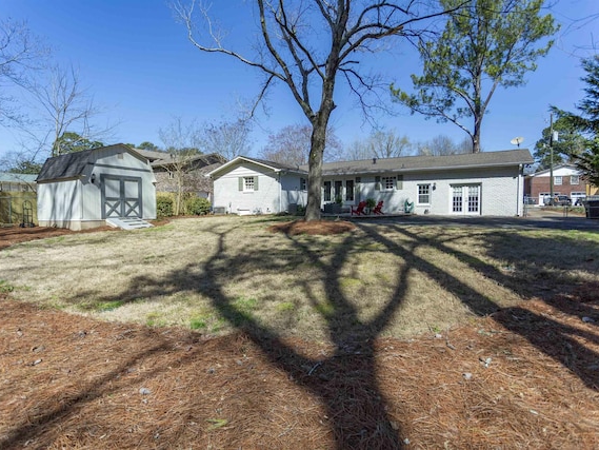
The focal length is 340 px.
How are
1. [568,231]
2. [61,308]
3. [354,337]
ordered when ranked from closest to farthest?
[354,337] → [61,308] → [568,231]

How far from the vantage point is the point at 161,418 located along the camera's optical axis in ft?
7.05

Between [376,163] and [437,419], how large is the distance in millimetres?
22332

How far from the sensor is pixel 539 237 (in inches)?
335

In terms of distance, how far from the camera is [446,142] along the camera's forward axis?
54794mm

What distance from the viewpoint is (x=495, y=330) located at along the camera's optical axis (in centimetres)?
331

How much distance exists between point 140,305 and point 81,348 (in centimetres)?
126

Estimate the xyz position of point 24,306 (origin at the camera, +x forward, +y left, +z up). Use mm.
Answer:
(4538, 3621, -1070)

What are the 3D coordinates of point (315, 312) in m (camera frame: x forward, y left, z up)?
(3.98, -0.19, -1.04)

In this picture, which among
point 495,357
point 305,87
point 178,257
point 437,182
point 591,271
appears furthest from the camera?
point 437,182

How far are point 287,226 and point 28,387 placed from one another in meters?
8.51

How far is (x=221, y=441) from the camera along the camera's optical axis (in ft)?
6.31

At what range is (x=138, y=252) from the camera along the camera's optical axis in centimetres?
838

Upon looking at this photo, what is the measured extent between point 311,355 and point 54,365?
7.10 ft

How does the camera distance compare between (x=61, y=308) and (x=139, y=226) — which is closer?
(x=61, y=308)

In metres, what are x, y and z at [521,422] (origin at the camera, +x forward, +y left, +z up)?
(1.98, -1.33, -1.18)

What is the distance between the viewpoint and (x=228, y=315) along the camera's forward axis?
3938mm

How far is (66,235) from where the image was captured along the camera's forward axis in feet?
40.2

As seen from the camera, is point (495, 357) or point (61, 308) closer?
point (495, 357)

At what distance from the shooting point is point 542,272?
5474 millimetres

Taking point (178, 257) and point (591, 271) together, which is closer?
point (591, 271)

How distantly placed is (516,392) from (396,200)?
1962 centimetres

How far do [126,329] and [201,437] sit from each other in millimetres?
2107
